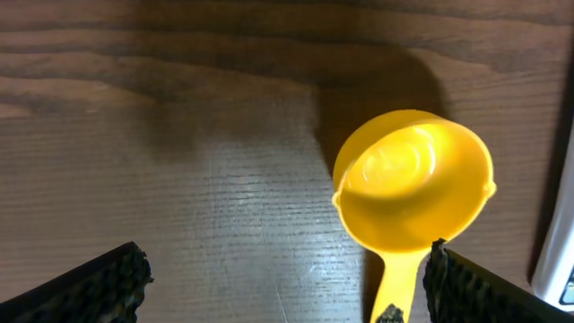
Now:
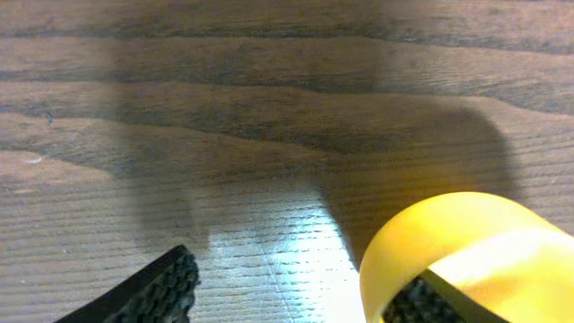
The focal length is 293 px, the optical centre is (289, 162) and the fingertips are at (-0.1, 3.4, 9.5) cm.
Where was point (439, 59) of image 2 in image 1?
[390, 21]
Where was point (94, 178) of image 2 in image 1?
[144, 103]
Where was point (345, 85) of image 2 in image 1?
[325, 38]
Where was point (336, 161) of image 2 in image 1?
[318, 93]
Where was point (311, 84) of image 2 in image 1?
[301, 36]
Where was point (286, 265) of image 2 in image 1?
[280, 175]
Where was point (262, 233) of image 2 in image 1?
[263, 150]
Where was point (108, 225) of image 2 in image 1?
[151, 140]
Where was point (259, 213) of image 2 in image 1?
[261, 134]
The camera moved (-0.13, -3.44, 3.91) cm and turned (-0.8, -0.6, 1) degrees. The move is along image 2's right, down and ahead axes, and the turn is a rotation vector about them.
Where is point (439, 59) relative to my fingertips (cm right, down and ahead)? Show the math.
Match in image 1: (390, 21)
Lens distortion: small
Without the rotation = (390, 21) rotated by (0.8, 0.6, -1) degrees = (392, 14)
Shift in x = 392 - 439 = -47 px
Pixels from centre = 392 - 289 = 103 px
Depth = (focal length * move right - pixels from centre * move ahead) / shift = (293 * (-0.13) - 103 * 3.91) / (-47) = (-38.09 - 402.73) / (-47) = -440.82 / (-47) = 9.4 cm
Right of the camera = (x - centre x) * depth / focal length = (439 - 289) * 9.4 / 293 = 4.8 cm
Down from the camera = (y - centre y) * depth / focal length = (59 - 162) * 9.4 / 293 = -3.3 cm
From the fingertips = (right, down, depth) - fingertips = (4.8, -3.3, 9.4) - (-0.1, 3.4, 9.5) = (4.9, -6.7, -0.1) cm
Between the fingers? no
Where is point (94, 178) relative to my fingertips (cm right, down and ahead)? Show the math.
Match in image 1: (144, 103)
Lens distortion: small
Without the rotation = (144, 103) rotated by (0.8, 0.6, -1) degrees = (146, 102)
Shift in y = 102 - 178 = -76 px
Pixels from centre = 102 - 162 = -60 px
Depth = (focal length * move down - pixels from centre * move ahead) / shift = (293 * (-3.44) - (-60) * 3.91) / (-76) = (-1007.92 - (-234.6)) / (-76) = -773.32 / (-76) = 10.2 cm
Right of the camera = (x - centre x) * depth / focal length = (94 - 289) * 10.2 / 293 = -6.8 cm
Down from the camera = (y - centre y) * depth / focal length = (178 - 162) * 10.2 / 293 = 0.6 cm
From the fingertips = (right, down, depth) - fingertips = (-6.8, 0.6, 10.2) - (-0.1, 3.4, 9.5) = (-6.7, -2.8, 0.7) cm
Between the fingers? no
